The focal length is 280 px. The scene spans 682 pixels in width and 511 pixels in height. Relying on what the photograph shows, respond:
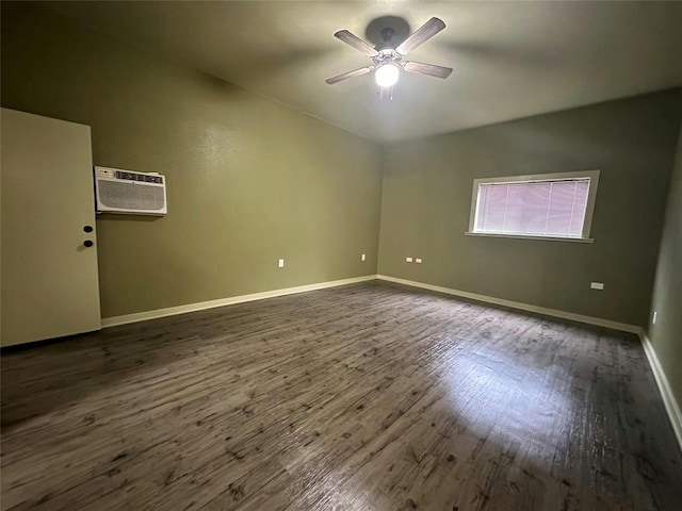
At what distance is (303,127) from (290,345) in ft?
11.2

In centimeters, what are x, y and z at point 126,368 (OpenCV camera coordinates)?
(-168, 89, 215)

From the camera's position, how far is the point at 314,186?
15.5 ft

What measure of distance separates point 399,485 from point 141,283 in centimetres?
320

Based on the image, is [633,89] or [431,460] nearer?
[431,460]

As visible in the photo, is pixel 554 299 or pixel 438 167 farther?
pixel 438 167

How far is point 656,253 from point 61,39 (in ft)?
21.6

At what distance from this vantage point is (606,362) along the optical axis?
2.63 m

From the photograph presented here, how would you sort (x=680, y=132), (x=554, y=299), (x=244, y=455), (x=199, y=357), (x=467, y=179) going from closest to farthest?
(x=244, y=455), (x=199, y=357), (x=680, y=132), (x=554, y=299), (x=467, y=179)

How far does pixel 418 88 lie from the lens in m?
3.35

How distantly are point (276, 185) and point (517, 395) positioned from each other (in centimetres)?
378

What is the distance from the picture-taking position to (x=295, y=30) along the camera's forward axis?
2.45 meters

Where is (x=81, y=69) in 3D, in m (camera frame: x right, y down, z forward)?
(-2.45, -1.76, 2.60)

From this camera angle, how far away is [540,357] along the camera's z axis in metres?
2.67

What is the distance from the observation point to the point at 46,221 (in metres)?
2.44

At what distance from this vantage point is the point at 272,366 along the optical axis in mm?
2260

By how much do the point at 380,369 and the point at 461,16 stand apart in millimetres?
2923

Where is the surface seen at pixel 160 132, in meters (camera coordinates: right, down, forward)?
(-2.03, -1.38, 3.09)

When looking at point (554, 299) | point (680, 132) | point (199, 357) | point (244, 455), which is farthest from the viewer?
point (554, 299)

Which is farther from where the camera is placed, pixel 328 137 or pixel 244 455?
pixel 328 137

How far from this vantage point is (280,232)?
14.2 ft

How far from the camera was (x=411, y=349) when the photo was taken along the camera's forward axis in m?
2.69

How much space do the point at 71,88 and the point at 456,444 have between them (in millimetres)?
4234
